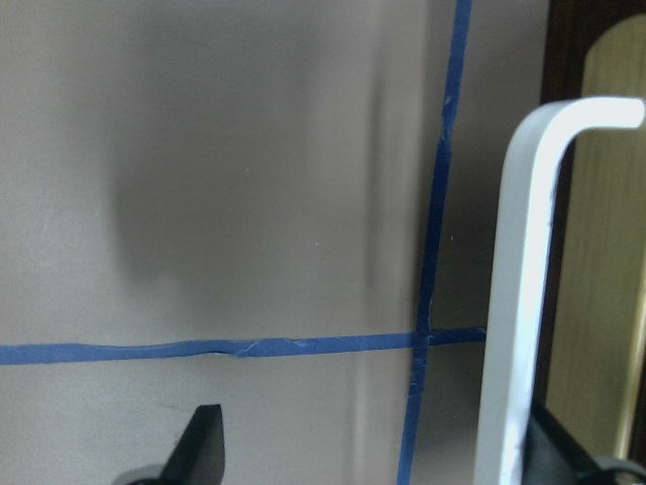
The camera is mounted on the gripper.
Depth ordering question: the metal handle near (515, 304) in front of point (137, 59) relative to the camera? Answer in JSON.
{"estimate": true}
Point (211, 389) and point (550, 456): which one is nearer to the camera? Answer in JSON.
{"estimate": "point (550, 456)"}
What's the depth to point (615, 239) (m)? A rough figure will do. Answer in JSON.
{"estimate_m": 0.18}
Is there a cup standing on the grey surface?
No, there's no cup.
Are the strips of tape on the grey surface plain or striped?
Plain
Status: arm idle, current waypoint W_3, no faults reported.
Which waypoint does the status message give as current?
The current waypoint is W_3.
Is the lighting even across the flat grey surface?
No, soft shadows darken parts of it.
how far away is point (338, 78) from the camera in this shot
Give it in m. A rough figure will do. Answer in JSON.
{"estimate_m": 0.25}
